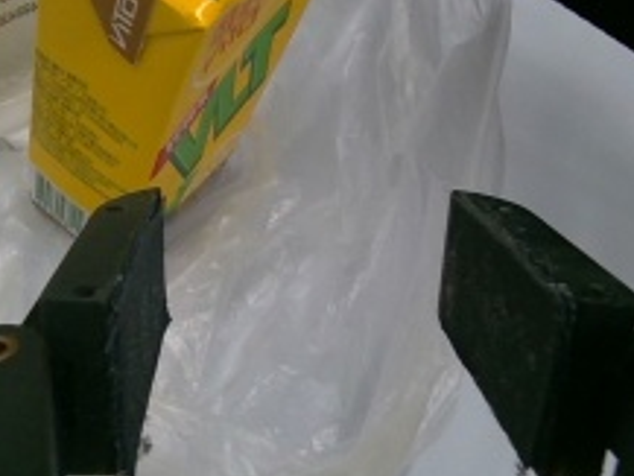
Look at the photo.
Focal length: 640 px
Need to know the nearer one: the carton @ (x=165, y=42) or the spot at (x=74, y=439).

spot at (x=74, y=439)

